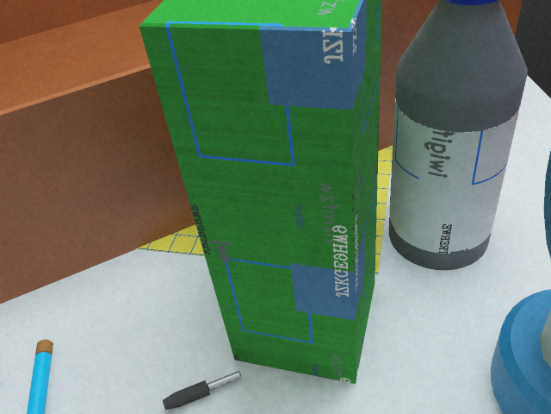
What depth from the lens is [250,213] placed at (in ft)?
0.70

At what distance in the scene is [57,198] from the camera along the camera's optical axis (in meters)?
0.32

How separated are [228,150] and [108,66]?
0.41 meters

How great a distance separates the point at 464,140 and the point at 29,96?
0.43 metres

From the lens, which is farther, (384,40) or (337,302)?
(384,40)

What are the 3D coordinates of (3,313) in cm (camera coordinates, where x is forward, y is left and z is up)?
(33.9, 16.7, -6.5)

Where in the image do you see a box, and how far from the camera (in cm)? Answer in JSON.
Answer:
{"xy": [279, 166], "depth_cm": 19.3}

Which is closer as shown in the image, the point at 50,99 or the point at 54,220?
the point at 50,99

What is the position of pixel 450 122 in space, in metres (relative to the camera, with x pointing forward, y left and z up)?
(0.258, -0.082, 0.039)

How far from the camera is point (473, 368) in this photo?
0.28m

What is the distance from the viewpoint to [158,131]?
12.69 inches

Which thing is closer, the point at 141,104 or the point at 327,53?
the point at 327,53

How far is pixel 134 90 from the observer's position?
30.1cm

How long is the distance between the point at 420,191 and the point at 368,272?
0.177 feet

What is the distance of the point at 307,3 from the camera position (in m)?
0.17

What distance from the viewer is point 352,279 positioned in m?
0.22

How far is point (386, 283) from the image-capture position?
0.33 m

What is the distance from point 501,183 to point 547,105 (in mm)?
179
